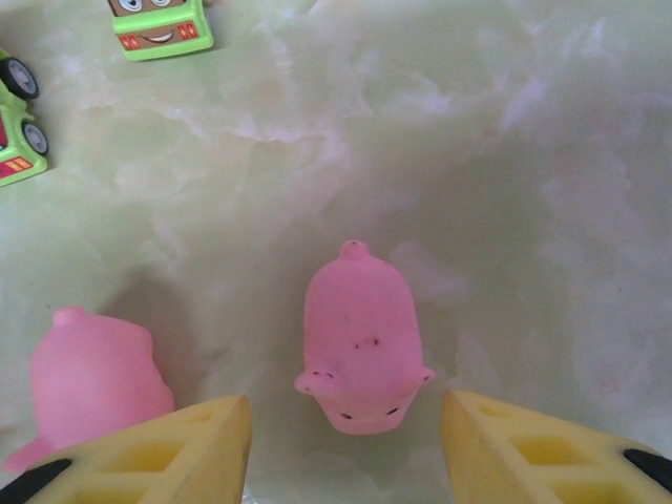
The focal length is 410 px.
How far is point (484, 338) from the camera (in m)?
0.122
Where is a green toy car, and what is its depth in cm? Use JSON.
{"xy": [152, 28], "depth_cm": 12.5}
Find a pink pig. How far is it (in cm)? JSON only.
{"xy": [364, 373], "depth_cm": 10.0}
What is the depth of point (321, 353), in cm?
10.4
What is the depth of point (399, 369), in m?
0.101
